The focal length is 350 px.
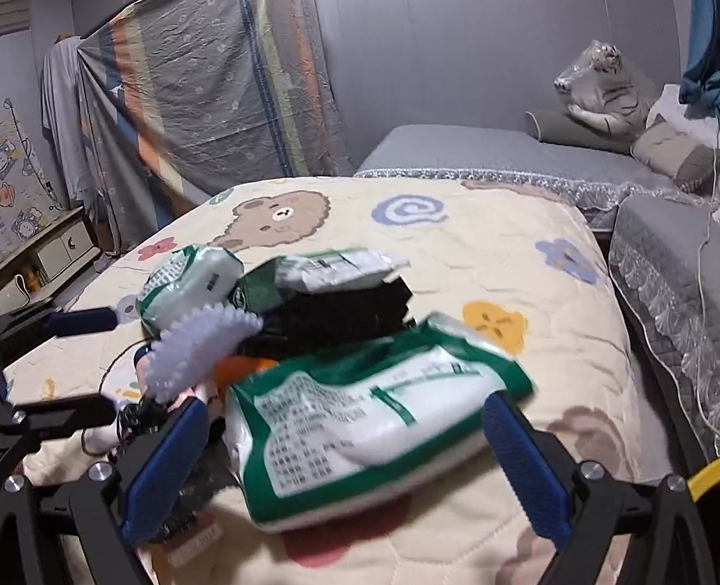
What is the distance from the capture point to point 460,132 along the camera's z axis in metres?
1.601

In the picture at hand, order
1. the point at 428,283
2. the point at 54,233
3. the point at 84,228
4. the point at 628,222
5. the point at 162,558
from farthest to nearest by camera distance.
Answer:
1. the point at 84,228
2. the point at 54,233
3. the point at 628,222
4. the point at 428,283
5. the point at 162,558

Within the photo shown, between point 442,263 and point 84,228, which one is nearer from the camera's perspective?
point 442,263

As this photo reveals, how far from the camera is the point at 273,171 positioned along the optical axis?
161.4 cm

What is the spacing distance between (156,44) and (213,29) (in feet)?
1.239

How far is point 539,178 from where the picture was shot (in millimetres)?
993

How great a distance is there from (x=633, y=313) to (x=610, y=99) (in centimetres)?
128.3

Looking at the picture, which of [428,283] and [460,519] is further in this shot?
[428,283]

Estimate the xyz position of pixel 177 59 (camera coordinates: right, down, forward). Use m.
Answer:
(-0.916, -1.211, 1.314)

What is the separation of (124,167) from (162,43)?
82.8 cm

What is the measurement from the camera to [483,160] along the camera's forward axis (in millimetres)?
1149

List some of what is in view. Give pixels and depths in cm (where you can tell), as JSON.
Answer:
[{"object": "large green-and-white wrapper", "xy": [355, 425], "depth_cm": 15.5}, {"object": "foam net", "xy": [202, 352]}, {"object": "charger cable", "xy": [707, 239]}]

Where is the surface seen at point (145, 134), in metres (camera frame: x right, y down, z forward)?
(-1.212, -0.917, 1.576)

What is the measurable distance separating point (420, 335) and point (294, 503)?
0.126 meters

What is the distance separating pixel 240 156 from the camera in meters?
1.591

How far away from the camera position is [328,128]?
1.538m

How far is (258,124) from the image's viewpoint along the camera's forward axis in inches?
58.65

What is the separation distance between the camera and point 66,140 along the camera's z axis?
165.9cm
